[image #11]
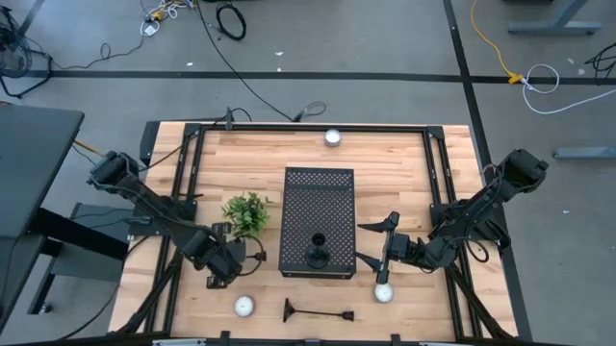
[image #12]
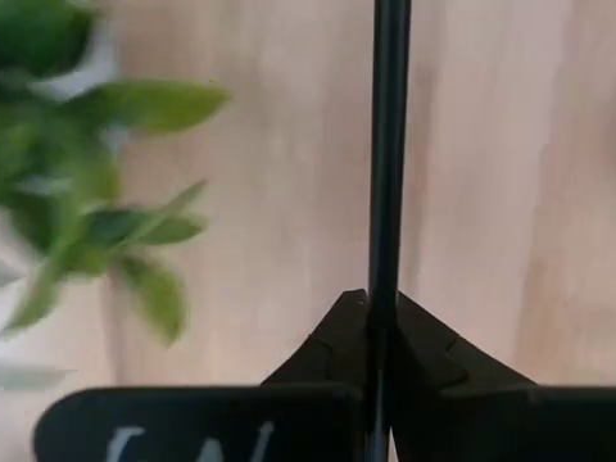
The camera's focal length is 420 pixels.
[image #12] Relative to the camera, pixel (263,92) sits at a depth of 6.5 inches.
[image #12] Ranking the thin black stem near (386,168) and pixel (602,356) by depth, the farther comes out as pixel (602,356).
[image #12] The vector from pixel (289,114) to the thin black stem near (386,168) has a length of 3.9 inches.
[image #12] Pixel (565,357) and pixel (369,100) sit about 5.9 inches from each other.
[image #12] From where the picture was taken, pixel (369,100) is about 6.4 inches away.
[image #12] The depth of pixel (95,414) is 1.4 inches.
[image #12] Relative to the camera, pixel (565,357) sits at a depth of 7.3 inches.
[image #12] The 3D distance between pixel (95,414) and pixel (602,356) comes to 8.7 inches.
